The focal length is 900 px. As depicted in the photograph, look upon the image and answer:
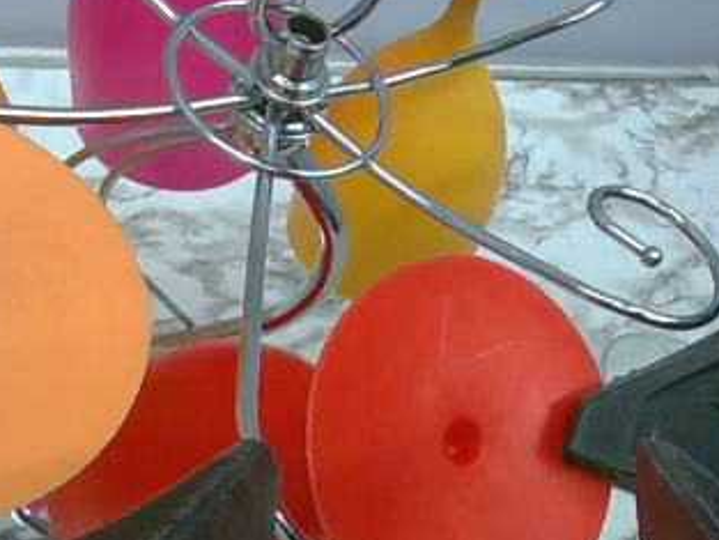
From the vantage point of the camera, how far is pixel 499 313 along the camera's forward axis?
0.185m

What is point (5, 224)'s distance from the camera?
0.173m

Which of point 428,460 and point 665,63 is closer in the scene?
point 428,460

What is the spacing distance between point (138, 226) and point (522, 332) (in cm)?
42.5

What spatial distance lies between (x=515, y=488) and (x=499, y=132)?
19.1 centimetres

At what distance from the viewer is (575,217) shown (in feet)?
2.377

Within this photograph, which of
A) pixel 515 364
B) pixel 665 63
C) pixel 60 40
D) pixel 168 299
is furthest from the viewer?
pixel 665 63

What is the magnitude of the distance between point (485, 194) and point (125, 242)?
18.4 centimetres

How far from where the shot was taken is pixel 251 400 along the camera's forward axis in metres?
0.221

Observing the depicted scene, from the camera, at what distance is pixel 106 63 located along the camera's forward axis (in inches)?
13.14

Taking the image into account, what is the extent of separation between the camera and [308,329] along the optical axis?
579 mm

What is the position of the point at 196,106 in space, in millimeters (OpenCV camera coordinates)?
(-37, -38, 223)

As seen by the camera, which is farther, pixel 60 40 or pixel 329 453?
pixel 60 40

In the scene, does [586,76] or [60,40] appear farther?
[586,76]

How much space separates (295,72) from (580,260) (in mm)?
517

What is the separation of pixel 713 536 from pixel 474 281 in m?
0.094

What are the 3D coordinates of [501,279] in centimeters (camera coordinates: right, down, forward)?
(3.0, 0.2, 18.7)

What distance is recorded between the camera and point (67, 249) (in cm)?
17.6

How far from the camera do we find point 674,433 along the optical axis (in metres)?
0.188

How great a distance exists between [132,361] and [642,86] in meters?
0.772

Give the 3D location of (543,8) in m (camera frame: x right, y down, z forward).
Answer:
(0.152, -0.215, 0.745)

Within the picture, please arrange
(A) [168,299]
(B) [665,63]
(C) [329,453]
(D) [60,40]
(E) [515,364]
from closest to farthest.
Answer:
(C) [329,453] → (E) [515,364] → (A) [168,299] → (D) [60,40] → (B) [665,63]

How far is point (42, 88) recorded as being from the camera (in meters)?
0.602
